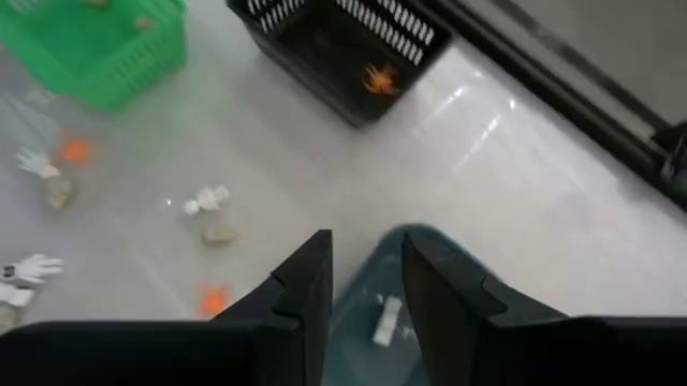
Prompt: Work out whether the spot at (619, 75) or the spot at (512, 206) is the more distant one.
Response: The spot at (619, 75)

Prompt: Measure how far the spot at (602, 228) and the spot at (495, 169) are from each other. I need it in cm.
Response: 10.6 centimetres

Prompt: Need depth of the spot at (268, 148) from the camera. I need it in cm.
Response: 29.7 centimetres

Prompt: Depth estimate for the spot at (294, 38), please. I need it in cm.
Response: 32.8 centimetres

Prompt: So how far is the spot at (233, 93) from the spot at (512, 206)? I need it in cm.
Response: 26.4 centimetres

